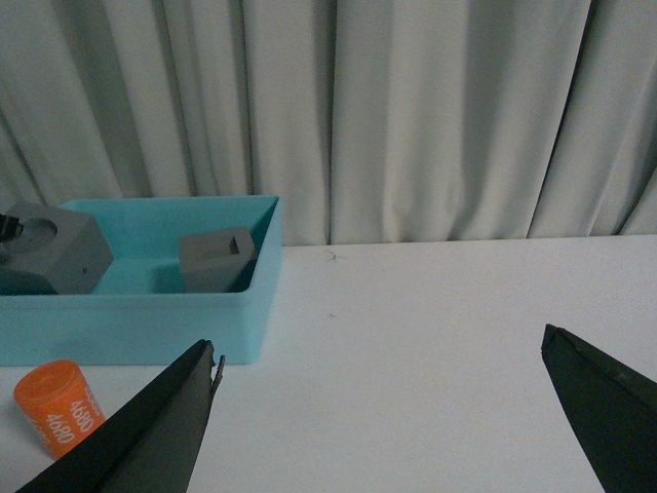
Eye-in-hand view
**How far apart are the surface at (143, 437) and the cylinder near (60, 407) in real space, point to point?**
~322 millimetres

**How far off is the surface at (524, 159) from whoever took this picture?**
~583 millimetres

**Is it more than 300 millimetres from the camera to the surface at (329, 368)? Reply YES or NO.**
YES

**Is the surface at (446, 204) nearer than 1000 millimetres to the camera or not? Reply YES or NO.**
YES

**Can you tell me whether the cylinder near (60, 407) or the surface at (143, 437) is closer to the camera?**
the surface at (143, 437)

